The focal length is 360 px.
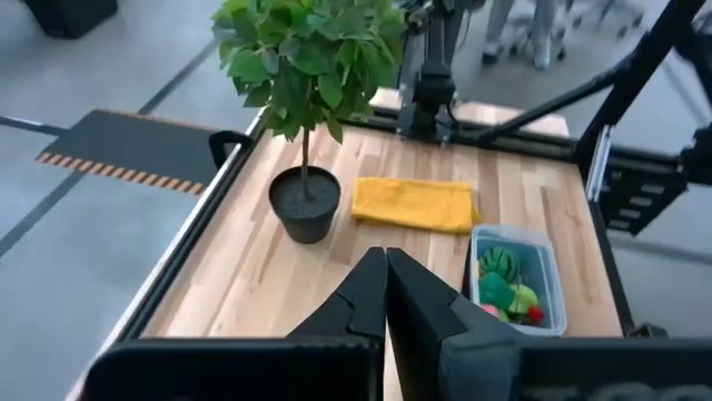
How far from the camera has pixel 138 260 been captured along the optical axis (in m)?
1.643

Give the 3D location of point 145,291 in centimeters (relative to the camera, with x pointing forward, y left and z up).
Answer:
(56.3, 33.6, -13.8)

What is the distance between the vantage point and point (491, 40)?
2.714 meters

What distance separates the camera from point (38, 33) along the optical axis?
288.9 centimetres

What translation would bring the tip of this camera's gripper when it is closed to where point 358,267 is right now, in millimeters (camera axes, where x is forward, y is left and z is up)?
(-19, 10, 3)

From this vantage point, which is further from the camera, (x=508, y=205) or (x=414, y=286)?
(x=508, y=205)

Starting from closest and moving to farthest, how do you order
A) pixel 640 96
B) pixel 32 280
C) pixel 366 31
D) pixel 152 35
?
1. pixel 366 31
2. pixel 32 280
3. pixel 640 96
4. pixel 152 35

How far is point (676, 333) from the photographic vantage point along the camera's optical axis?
57.27 inches

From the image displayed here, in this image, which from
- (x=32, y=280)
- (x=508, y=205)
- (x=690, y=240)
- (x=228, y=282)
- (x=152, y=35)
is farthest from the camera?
(x=152, y=35)

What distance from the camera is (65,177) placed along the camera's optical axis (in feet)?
6.406

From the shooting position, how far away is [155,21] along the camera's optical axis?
10.312 ft

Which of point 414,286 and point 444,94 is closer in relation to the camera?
point 414,286

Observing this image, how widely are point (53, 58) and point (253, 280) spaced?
3194 millimetres

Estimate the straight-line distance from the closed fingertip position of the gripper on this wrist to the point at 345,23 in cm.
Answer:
30.5

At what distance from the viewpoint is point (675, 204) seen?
194.2cm

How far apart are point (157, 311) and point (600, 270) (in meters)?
0.754

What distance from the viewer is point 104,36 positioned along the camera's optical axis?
9.578 ft

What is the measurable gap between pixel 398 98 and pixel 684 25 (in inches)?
22.22

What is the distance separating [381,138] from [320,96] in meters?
0.491

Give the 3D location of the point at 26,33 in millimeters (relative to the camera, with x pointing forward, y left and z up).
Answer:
(2879, 2676, 1365)

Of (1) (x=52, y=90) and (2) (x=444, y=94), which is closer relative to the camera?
(2) (x=444, y=94)

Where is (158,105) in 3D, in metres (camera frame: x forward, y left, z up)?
(2.366, 1.324, 0.651)

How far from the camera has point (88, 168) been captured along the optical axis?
198.1 centimetres

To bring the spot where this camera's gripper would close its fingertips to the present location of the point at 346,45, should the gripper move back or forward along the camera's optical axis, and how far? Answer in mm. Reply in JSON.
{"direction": "forward", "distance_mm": 230}

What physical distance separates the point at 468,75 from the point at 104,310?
2598 millimetres

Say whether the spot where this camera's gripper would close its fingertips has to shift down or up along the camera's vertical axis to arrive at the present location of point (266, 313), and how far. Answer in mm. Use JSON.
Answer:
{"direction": "down", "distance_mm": 153}

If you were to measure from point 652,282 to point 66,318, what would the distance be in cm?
253.0
